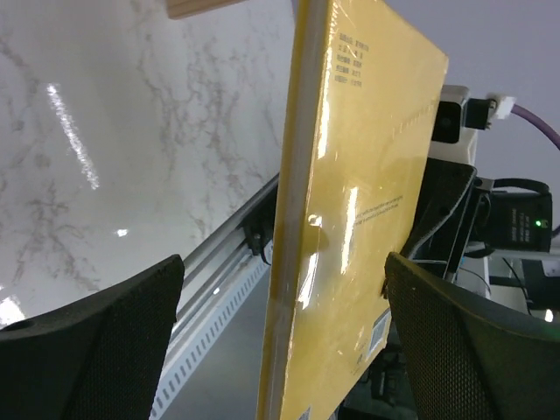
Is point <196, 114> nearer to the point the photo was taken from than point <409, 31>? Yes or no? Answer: No.
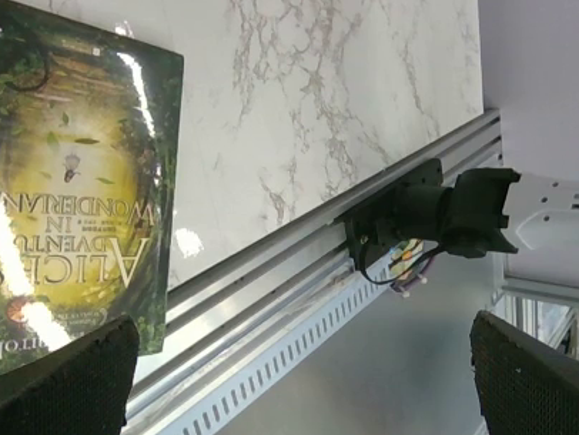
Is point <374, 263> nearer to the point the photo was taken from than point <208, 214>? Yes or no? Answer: No.
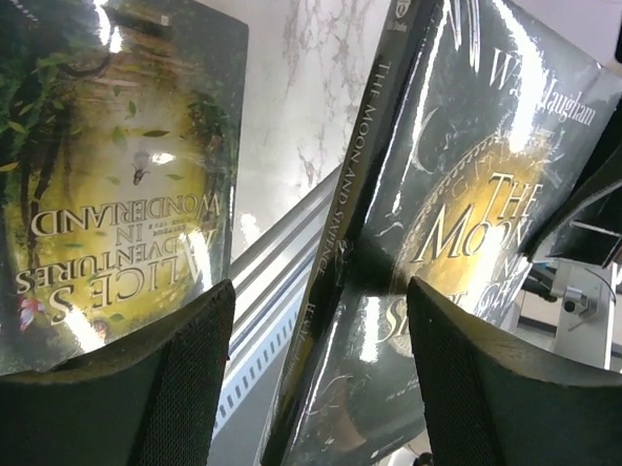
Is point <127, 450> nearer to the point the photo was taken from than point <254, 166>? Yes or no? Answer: Yes.
